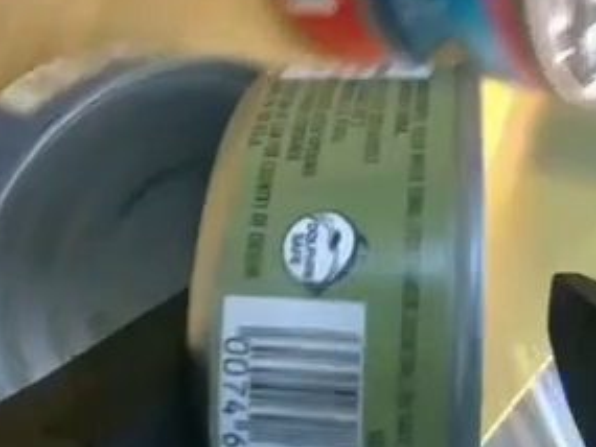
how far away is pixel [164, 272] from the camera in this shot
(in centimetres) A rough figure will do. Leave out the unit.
13
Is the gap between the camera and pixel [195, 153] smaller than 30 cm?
yes
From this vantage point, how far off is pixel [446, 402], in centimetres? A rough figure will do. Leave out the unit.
8
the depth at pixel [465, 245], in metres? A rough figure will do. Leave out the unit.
0.08
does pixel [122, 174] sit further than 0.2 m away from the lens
no
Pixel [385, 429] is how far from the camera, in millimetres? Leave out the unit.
76
